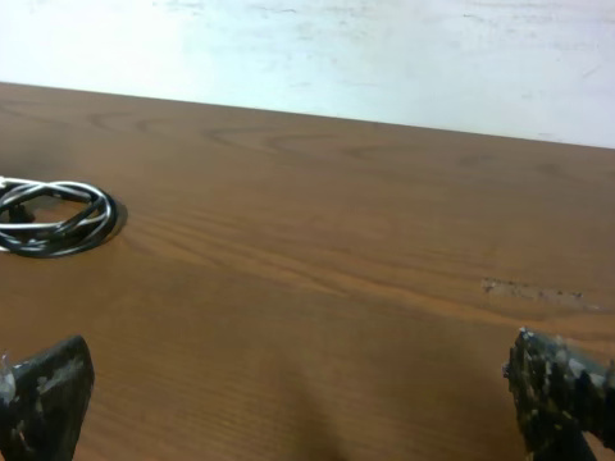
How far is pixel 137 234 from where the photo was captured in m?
0.37

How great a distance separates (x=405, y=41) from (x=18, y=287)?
1.595 ft

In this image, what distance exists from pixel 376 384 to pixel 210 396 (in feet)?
0.33

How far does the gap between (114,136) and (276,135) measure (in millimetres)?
219

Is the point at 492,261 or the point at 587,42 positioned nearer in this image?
the point at 492,261

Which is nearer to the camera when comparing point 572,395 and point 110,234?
point 572,395

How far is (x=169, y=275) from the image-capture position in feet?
1.09

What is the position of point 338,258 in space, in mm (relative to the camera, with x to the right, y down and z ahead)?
(26, 23, 352)

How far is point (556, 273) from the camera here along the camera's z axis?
0.34 metres

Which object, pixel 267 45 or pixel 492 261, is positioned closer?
pixel 492 261

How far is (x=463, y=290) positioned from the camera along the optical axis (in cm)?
32.2

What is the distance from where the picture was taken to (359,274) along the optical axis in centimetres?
33.6

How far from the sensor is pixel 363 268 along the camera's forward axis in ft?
1.12

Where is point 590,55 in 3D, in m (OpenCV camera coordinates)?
(0.313, -0.194, 0.467)

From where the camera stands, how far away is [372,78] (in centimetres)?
54.9

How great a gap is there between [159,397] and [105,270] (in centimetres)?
13.6

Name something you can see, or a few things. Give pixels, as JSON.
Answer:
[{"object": "cables", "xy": [39, 214]}]

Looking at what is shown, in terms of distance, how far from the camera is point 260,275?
33.3 cm
